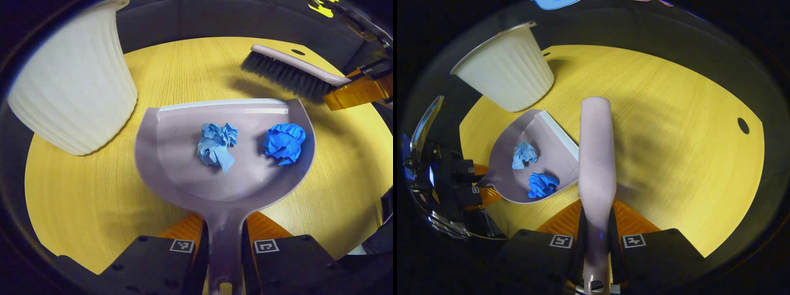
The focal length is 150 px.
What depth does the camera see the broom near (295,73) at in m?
0.126 meters
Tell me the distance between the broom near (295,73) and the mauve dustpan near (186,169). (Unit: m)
0.175 meters
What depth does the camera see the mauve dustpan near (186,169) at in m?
0.152 meters
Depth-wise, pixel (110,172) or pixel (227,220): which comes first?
Pixel (227,220)
